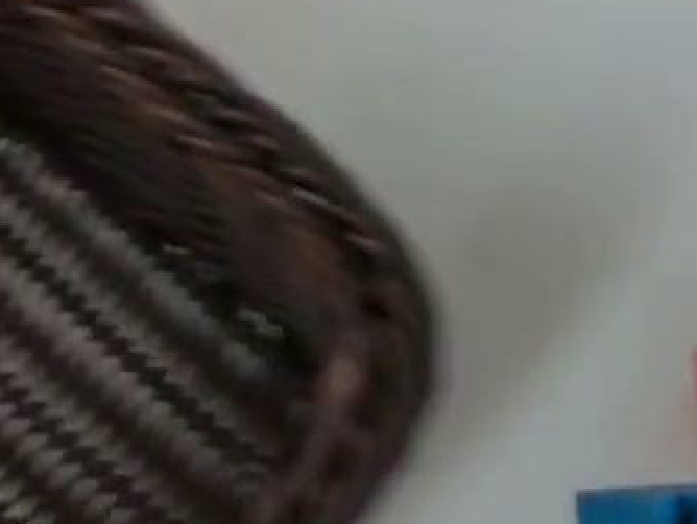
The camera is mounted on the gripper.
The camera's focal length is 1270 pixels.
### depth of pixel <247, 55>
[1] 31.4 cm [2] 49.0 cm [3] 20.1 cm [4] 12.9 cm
[2] 49.0 cm

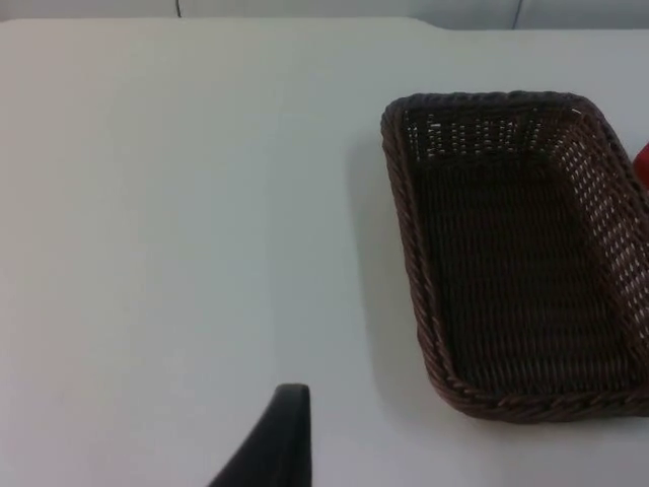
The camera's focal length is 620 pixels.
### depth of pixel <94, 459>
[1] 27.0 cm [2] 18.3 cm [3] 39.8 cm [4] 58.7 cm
[3] 39.8 cm

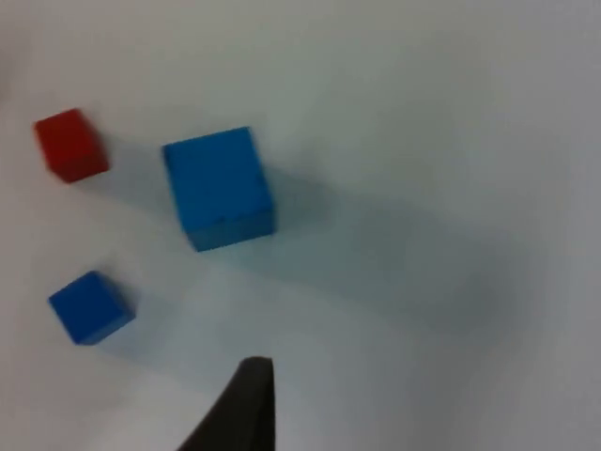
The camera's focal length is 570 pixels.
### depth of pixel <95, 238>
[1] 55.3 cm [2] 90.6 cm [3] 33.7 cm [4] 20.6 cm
[3] 33.7 cm

